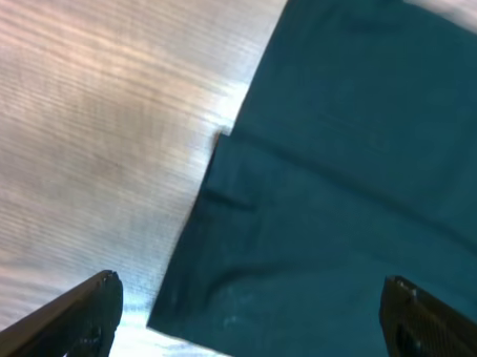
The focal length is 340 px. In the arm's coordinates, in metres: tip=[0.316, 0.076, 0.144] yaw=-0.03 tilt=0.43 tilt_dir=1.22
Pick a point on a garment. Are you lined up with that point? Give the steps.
Garment: pixel (397, 167)
Where the gripper would land: (221, 205)
Gap right in the image ≈ 0.135 m
Gap up in the image ≈ 0.027 m
Image right, in the arm's axes = (cos(yaw), sin(yaw)) = (cos(-0.03), sin(-0.03)) = (1.000, -0.030)
Image up, in the arm's axes = (-sin(yaw), cos(yaw)) = (0.030, 1.000)
Move = gap right × image right + gap up × image up = 0.135 × (1.000, -0.030) + 0.027 × (0.030, 1.000) = (0.136, 0.023) m
Target = tip + move = (0.316, 0.076) + (0.136, 0.023) = (0.452, 0.099) m
Distance to move = √(0.136² + 0.023²) = 0.138 m
Lined up (within 0.02 m)? 0.138 ≥ 0.02, so no
